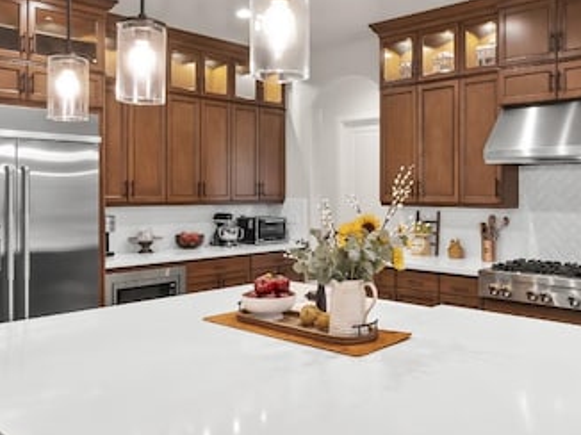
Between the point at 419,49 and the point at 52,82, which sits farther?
the point at 419,49

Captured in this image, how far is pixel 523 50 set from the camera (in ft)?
13.3

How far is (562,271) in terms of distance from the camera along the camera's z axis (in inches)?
151

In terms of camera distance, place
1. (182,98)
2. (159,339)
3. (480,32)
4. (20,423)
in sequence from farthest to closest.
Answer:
(182,98)
(480,32)
(159,339)
(20,423)

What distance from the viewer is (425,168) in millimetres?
4735

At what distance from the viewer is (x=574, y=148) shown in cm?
370

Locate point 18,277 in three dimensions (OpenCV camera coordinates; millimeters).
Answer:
(-1657, 362, 4055)

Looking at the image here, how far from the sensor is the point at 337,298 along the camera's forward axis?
6.59ft

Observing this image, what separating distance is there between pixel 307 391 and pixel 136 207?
162 inches

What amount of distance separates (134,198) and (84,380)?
3.42 metres

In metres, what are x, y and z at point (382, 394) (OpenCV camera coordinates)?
(0.22, 0.42, 1.51)

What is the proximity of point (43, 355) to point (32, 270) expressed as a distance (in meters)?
2.32

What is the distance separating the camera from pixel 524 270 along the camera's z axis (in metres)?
4.00

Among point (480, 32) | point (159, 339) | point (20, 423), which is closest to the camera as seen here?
point (20, 423)

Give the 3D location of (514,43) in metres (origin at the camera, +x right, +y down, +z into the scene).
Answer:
(1.50, -1.16, 4.10)

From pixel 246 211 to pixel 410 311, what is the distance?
382 centimetres

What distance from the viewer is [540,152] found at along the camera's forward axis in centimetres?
382

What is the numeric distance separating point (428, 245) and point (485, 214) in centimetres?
53

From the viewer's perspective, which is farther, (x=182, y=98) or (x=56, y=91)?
(x=182, y=98)

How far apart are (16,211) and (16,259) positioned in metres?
0.30

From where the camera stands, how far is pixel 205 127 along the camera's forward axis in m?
5.47

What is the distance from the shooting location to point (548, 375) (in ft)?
5.42

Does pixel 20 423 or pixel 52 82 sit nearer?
pixel 20 423
